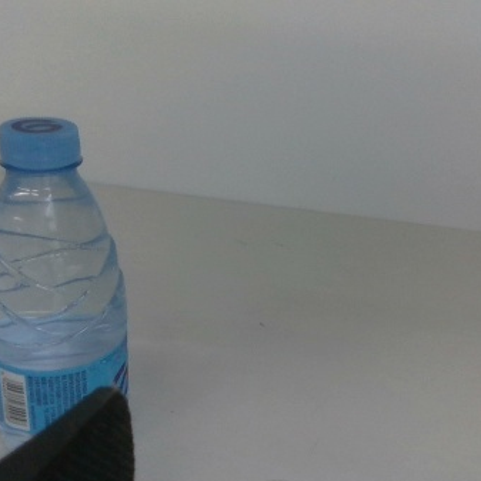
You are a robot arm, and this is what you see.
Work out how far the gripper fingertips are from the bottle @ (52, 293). 19.6 cm.
